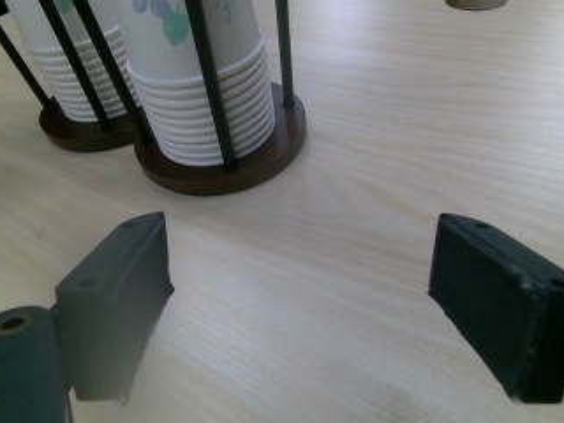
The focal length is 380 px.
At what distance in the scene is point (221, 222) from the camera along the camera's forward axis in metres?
0.198

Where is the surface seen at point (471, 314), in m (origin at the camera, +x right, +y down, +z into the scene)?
(0.042, 0.023, 0.087)

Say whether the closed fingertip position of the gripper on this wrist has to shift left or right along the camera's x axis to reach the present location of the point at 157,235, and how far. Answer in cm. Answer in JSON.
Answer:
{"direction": "left", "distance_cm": 3.2}

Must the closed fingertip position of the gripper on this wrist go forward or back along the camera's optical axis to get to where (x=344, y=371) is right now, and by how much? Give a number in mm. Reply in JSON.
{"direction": "forward", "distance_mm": 30}

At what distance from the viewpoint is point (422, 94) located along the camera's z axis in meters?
0.254

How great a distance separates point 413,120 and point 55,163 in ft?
0.762

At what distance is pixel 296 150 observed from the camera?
0.224 meters

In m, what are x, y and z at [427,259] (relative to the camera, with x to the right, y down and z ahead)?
(0.064, 0.021, 0.171)

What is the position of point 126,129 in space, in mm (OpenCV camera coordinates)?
(-102, -54, 246)

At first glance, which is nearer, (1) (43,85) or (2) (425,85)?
(2) (425,85)

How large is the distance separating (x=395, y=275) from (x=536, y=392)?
0.094m

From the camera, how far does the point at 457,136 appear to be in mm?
223

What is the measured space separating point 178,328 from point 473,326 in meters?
0.115

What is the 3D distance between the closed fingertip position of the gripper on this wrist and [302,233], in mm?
75

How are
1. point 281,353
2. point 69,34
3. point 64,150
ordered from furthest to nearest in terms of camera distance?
point 64,150
point 69,34
point 281,353

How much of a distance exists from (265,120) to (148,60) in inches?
2.68

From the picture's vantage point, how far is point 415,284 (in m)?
0.163

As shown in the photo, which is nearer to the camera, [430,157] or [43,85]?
[430,157]

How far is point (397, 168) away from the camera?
210mm

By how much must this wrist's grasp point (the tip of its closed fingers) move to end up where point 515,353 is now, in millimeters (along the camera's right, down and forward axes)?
(40, 20, -39)

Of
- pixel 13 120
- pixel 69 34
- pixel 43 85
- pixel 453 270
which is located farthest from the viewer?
pixel 43 85

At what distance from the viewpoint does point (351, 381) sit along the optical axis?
0.459 ft

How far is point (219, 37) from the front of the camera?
0.167 meters

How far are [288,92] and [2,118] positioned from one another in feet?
0.779

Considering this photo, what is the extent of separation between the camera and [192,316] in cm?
16.4

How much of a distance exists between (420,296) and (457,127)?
4.65 inches

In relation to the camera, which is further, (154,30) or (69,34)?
(69,34)
